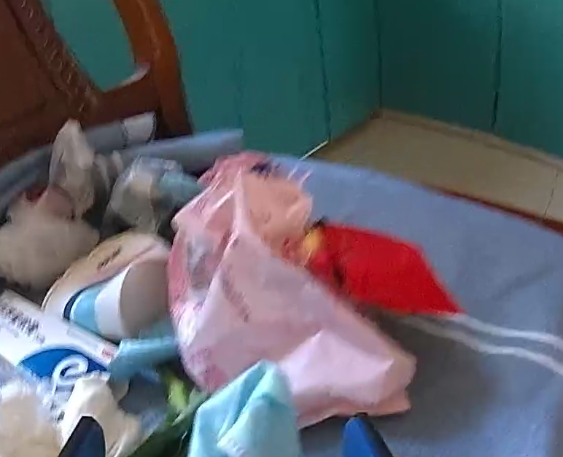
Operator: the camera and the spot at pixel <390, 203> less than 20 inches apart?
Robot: yes
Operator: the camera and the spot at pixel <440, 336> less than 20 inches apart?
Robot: yes
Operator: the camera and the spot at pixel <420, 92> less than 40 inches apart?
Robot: no
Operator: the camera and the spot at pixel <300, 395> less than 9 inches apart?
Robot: yes
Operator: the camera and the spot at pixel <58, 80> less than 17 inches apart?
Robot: yes
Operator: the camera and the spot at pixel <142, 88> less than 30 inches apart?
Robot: yes
